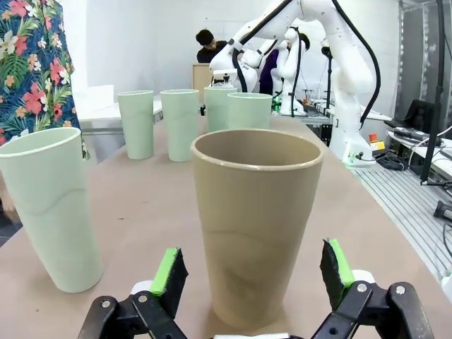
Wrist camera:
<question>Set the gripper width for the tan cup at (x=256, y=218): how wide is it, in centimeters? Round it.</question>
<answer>7 cm</answer>
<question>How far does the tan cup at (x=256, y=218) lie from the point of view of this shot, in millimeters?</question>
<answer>Close to 142 mm.</answer>
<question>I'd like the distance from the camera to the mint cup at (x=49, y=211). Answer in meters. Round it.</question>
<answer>About 0.18 m from the camera.</answer>
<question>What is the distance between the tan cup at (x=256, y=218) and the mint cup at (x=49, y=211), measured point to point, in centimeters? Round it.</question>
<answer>17 cm or so.</answer>
